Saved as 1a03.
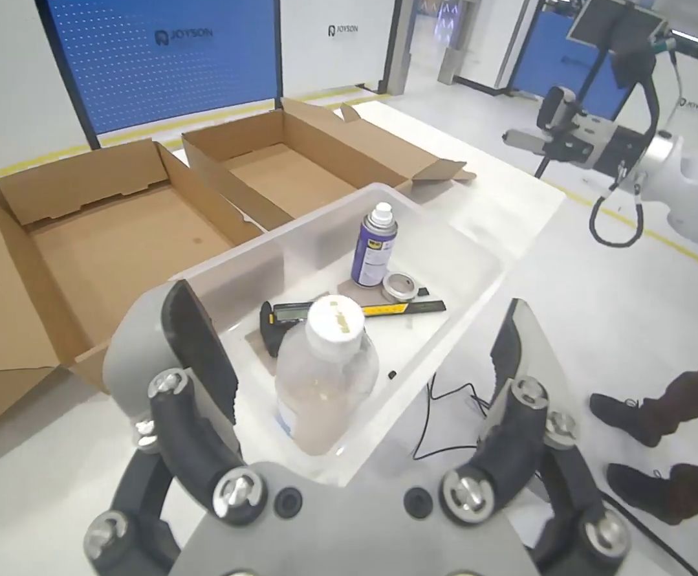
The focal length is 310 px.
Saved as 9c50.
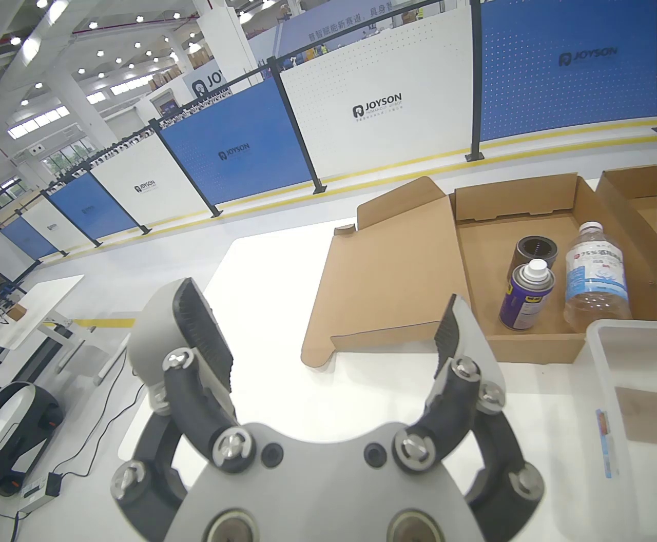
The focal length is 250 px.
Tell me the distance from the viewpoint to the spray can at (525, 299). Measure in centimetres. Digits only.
28.6
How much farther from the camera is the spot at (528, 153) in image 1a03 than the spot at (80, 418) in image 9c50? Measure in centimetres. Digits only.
130.4
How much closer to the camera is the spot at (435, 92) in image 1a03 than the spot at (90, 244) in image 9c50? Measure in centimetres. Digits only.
71.5
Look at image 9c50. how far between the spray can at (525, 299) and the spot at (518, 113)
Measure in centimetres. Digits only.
247.1
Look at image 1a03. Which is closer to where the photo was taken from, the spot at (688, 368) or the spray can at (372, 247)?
spray can at (372, 247)
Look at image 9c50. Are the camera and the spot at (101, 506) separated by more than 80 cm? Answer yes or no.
yes
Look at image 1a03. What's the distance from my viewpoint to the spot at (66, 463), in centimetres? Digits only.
24.4
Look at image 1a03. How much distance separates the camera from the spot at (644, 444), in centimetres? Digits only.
101.8
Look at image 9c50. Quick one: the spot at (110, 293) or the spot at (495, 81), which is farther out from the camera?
spot at (110, 293)
